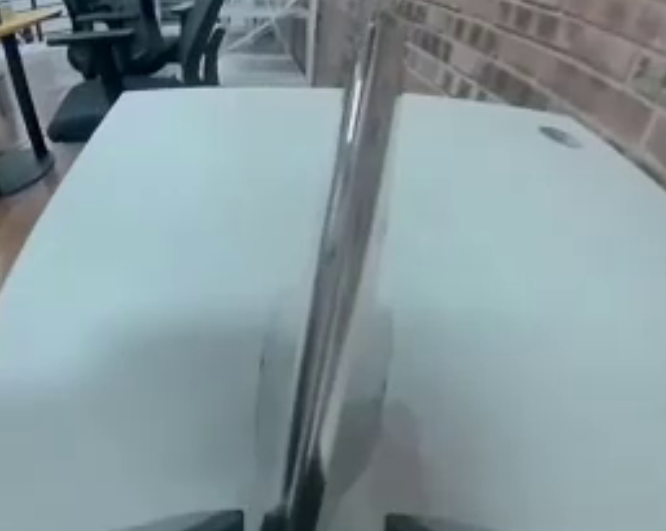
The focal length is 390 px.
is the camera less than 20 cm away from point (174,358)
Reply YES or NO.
YES.
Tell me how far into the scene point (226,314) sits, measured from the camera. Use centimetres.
That's 17.6 cm.
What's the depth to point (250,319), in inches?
It's roughly 6.9 in from the lens.
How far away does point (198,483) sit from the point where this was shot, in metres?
0.118 m, roughly.
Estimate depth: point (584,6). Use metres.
0.464 m from the camera.
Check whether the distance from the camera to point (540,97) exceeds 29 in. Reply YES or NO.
NO.
